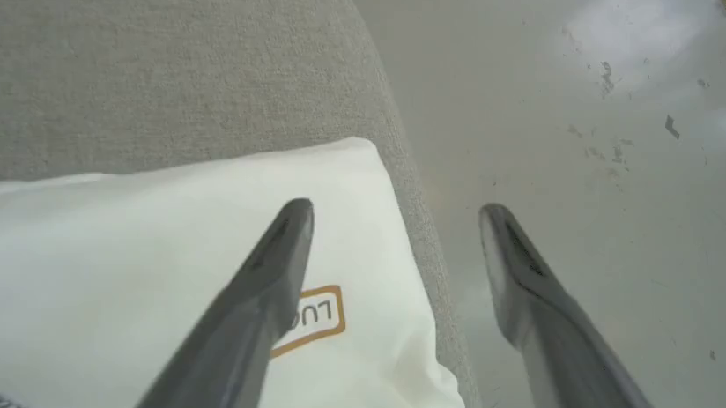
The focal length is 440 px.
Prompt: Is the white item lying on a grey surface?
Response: Yes, it is.

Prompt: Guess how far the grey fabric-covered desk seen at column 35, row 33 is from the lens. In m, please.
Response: around 0.190 m

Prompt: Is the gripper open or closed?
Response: The gripper is open.

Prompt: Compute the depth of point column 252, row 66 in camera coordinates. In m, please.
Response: around 0.231 m

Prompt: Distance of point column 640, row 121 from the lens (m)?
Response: around 0.974 m

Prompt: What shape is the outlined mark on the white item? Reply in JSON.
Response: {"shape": "rounded rectangle"}

